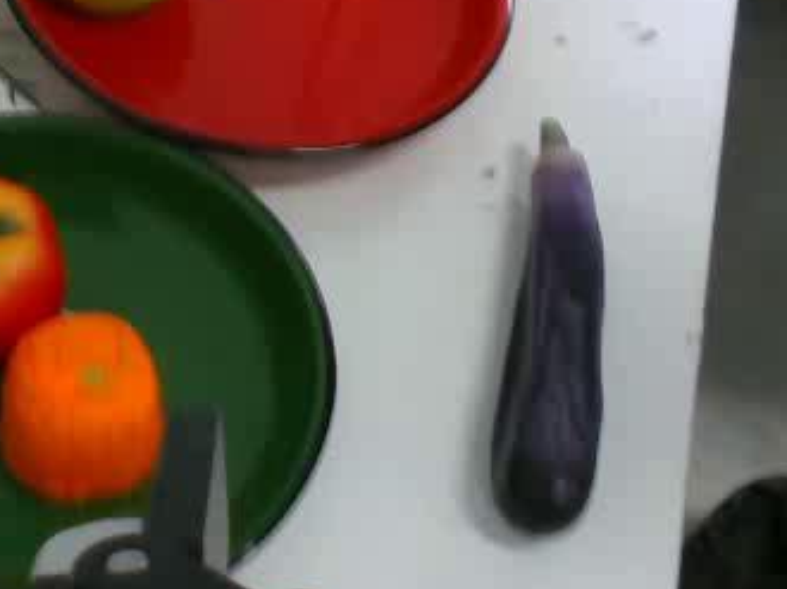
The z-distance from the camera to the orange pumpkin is 0.508m.
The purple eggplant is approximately 0.034m in width.
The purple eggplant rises 0.039m from the table.
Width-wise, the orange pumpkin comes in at 0.057m.
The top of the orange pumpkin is 0.049m above the table.
